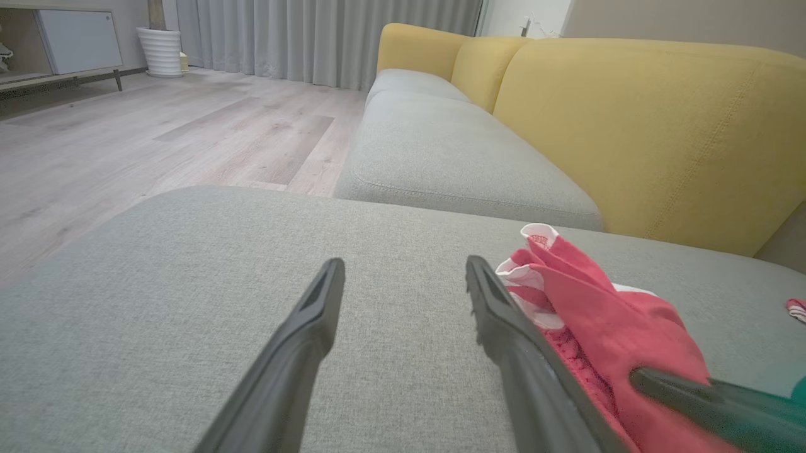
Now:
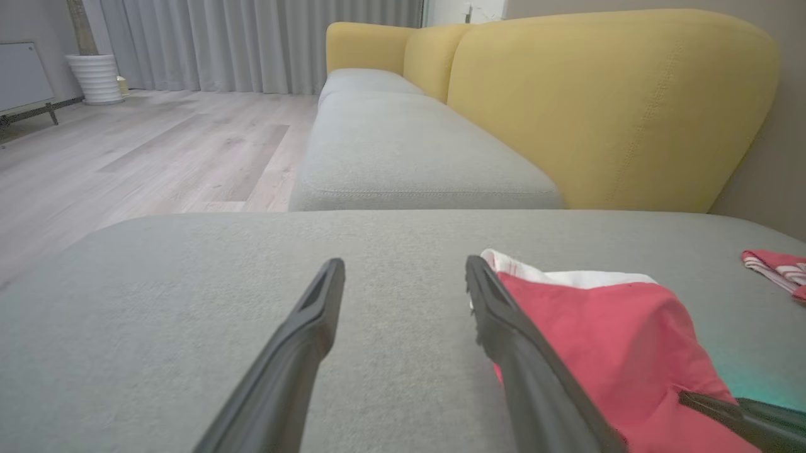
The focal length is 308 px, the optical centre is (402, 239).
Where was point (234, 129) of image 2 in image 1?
[282, 115]
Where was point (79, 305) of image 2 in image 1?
[156, 255]
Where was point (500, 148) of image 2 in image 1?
[545, 164]
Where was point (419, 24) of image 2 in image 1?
[473, 32]
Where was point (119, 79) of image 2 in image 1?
[182, 55]
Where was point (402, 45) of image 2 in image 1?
[454, 52]
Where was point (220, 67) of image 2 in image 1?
[276, 55]
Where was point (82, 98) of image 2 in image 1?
[145, 69]
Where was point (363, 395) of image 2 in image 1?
[410, 372]
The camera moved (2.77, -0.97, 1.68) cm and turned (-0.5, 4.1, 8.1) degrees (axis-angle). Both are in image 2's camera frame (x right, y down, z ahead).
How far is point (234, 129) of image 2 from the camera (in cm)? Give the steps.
Same point in image 1: (282, 115)
Lens distortion: small
Without the rotation = (282, 115) rotated by (0.5, -4.1, -8.1) degrees = (238, 128)
Shift in x = 238 - 234 = 4 px, too small to triangulate
Estimated depth ~ 202.9 cm
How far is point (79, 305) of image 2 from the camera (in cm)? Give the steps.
Same point in image 1: (156, 255)
Lens distortion: too large to triangulate
Estimated depth ~ 24.0 cm
